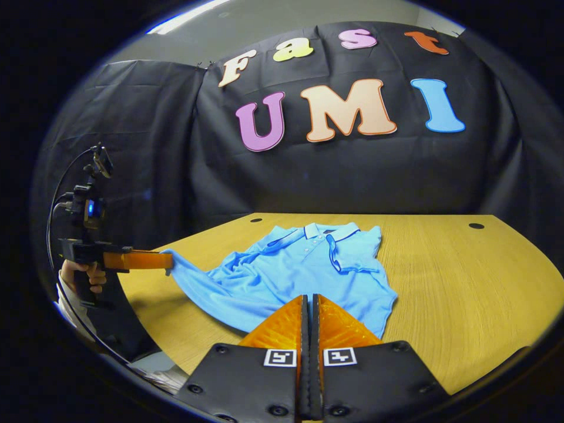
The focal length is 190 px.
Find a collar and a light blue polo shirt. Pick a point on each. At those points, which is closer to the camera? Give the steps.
Collar: pixel (314, 230), depth ≈ 56.2 cm
Light blue polo shirt: pixel (309, 260), depth ≈ 40.0 cm
Compare the depths: 40.0 < 56.2
Answer: light blue polo shirt
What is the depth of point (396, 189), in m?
0.667
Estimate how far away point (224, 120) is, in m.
0.810
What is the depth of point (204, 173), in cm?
92.5
